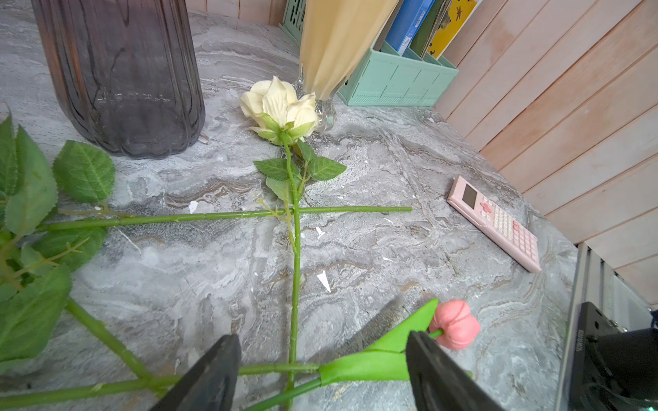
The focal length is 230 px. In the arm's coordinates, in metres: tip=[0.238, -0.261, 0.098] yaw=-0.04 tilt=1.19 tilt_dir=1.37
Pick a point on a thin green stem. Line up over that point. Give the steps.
Thin green stem: pixel (307, 387)
Going straight down, the gripper lands at: (278, 368)
Error right in the image ≈ 0.018 m
Error up in the image ≈ -0.010 m
Image right, in the arm's axes = (cos(yaw), sin(yaw)) = (cos(-0.04), sin(-0.04)) = (0.999, -0.040)
Image up, in the arm's axes = (-sin(yaw), cos(yaw)) = (0.040, 0.999)
Move = error right × image right + error up × image up = 0.018 × (0.999, -0.040) + (-0.010) × (0.040, 0.999) = (0.018, -0.011) m
Goal = tip + move = (0.238, -0.261) + (0.018, -0.011) = (0.256, -0.272) m
Length of the move = √(0.018² + (-0.011)²) = 0.021 m
Lined up before the move (within 0.02 m)? 0.021 ≥ 0.02, so no
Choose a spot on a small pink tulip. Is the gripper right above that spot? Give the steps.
Small pink tulip: pixel (453, 319)
Going straight down, the gripper lands at: (278, 368)
Error right in the image ≈ 0.147 m
Error up in the image ≈ 0.037 m
Image right, in the arm's axes = (cos(yaw), sin(yaw)) = (cos(-0.04), sin(-0.04)) = (0.999, -0.040)
Image up, in the arm's axes = (-sin(yaw), cos(yaw)) = (0.040, 0.999)
Move = error right × image right + error up × image up = 0.147 × (0.999, -0.040) + 0.037 × (0.040, 0.999) = (0.148, 0.031) m
Goal = tip + move = (0.238, -0.261) + (0.148, 0.031) = (0.386, -0.230) m
Length of the move = √(0.148² + 0.031²) = 0.151 m
Lined up (within 0.02 m)? 0.151 ≥ 0.02, so no
